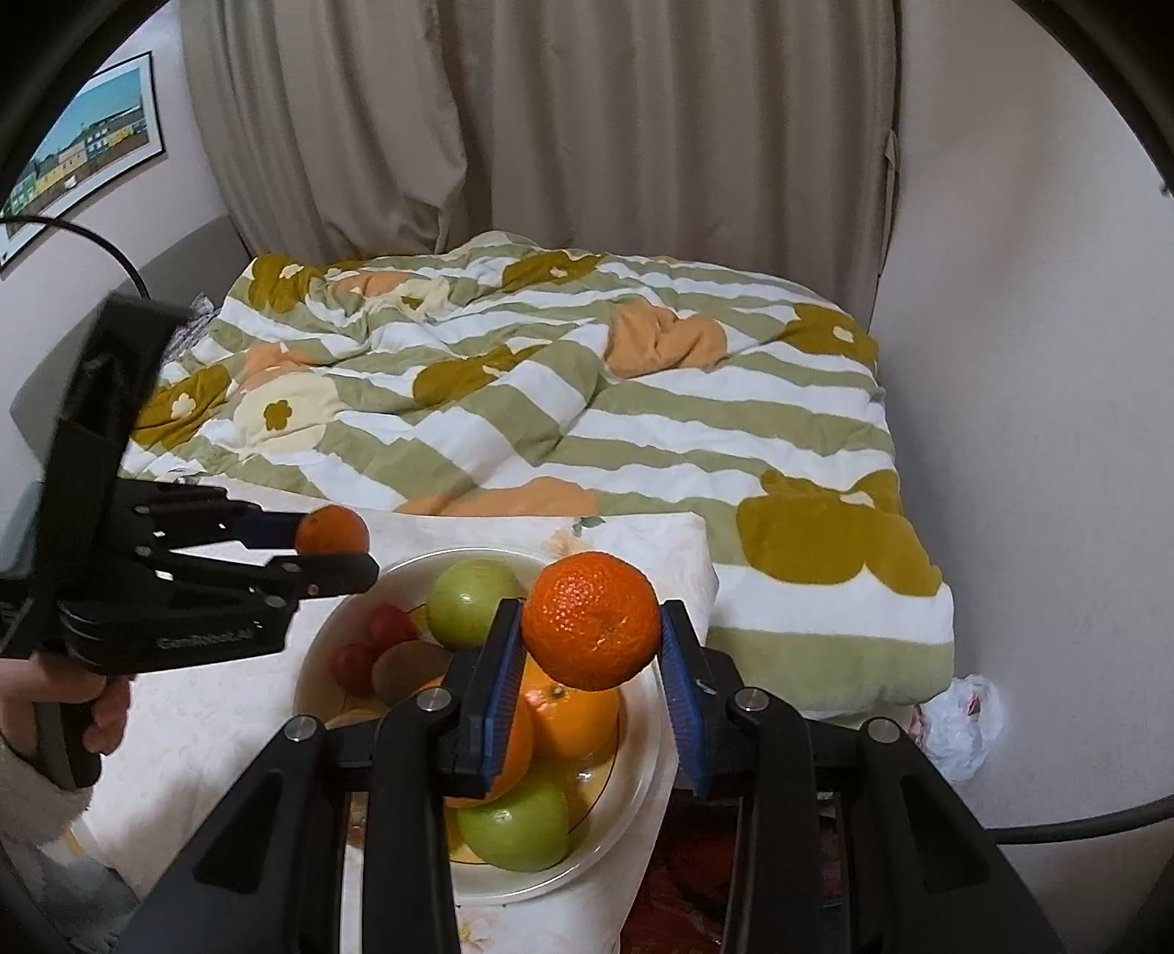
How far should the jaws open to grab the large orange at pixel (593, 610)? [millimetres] 33
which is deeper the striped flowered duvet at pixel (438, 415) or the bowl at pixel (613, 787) striped flowered duvet
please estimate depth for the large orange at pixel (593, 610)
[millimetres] 102
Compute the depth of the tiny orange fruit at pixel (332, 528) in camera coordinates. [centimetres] 17.6
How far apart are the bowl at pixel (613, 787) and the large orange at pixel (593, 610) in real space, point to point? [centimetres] 13.9
